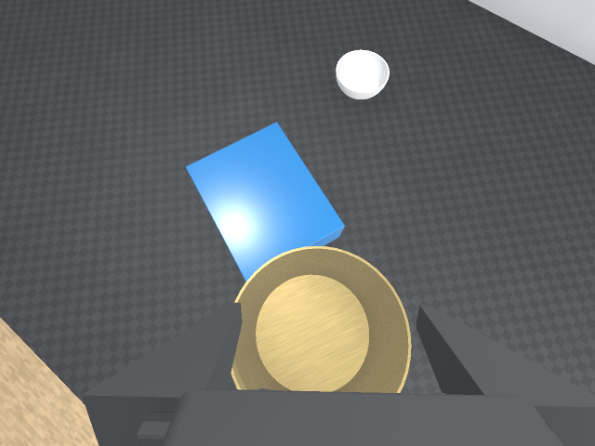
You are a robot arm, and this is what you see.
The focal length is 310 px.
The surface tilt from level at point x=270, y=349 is 0°.
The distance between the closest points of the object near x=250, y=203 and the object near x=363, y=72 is 4.9 in.
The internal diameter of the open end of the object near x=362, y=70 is 2.9 in.
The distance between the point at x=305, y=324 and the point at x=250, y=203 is 6.3 in.
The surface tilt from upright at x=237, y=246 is 90°.
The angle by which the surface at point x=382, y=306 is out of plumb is 4°.
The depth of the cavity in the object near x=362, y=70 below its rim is 0.9 in.
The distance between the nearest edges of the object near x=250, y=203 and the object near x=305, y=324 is 0.3 in.
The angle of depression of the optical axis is 73°.
